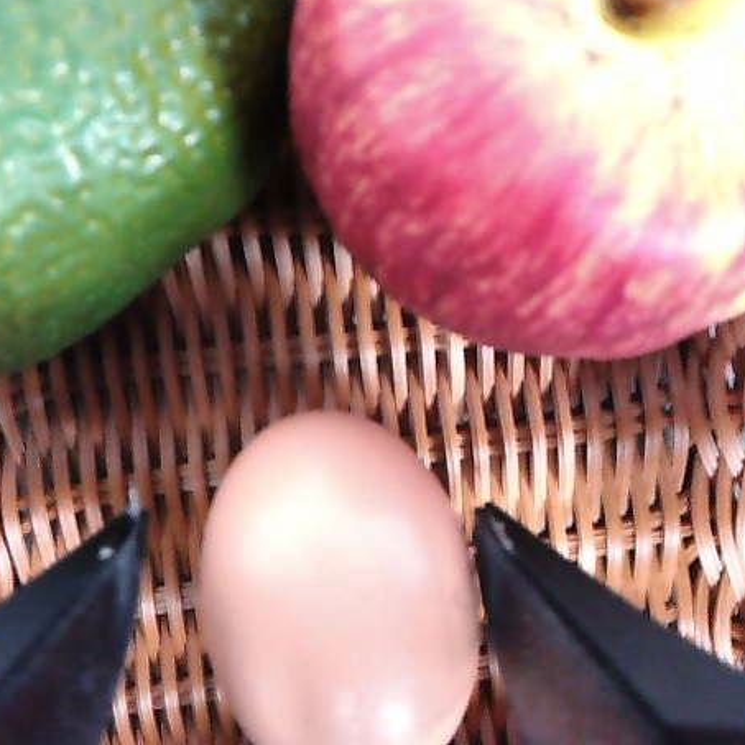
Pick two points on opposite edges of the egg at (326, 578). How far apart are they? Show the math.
Actual span ≈ 4.2 cm
Edge pixels: (198, 578), (472, 578)
Apparent span = 472 - 198 = 274 px
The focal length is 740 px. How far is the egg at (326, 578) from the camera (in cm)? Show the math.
Distance = focal length * actual span / apparent span = 740 * 4.2 / 274 = 11.3 cm
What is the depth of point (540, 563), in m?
0.10
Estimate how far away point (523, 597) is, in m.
0.10
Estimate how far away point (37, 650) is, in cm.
8.3
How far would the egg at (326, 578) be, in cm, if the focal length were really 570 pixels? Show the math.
Distance = focal length * actual span / apparent span = 570 * 4.2 / 274 = 8.7 cm
